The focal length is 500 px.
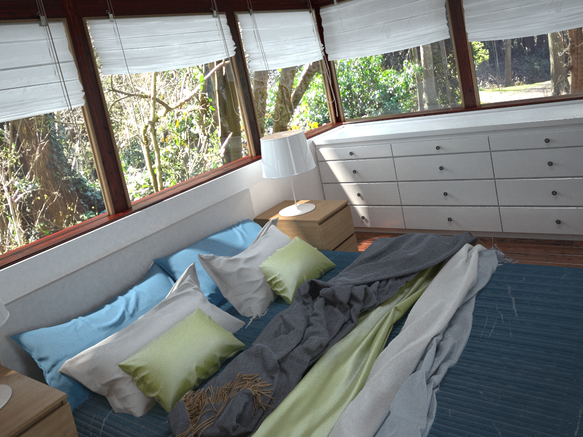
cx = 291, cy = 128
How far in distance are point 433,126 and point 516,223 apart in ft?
3.11

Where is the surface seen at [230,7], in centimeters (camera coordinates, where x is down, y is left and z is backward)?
(-98, 49, -401)

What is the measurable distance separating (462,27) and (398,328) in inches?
112

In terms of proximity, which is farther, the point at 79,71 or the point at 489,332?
the point at 79,71

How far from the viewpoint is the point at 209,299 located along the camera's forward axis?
2.86 metres

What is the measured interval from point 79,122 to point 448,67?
3079 mm

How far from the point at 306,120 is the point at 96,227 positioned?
2.39 m

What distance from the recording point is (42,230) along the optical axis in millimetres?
2665

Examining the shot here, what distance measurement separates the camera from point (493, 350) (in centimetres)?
200

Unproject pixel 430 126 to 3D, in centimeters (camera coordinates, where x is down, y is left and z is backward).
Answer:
(-2, -114, -408)

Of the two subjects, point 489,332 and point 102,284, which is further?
point 102,284

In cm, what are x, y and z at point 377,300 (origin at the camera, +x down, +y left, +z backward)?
(83, -41, -240)

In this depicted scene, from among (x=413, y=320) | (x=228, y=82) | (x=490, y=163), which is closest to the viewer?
(x=413, y=320)

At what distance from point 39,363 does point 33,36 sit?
164 centimetres

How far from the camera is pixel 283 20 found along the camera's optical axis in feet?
14.9

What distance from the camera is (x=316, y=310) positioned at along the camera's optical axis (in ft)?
7.49

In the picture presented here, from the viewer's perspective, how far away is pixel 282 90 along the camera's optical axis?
4486mm

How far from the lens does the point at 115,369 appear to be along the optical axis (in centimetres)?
216

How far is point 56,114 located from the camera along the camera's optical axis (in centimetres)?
278

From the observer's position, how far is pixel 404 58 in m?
4.63

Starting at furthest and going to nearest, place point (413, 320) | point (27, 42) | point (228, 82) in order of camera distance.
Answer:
point (228, 82), point (27, 42), point (413, 320)

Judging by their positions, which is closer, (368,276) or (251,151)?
(368,276)

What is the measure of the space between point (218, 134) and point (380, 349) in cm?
213
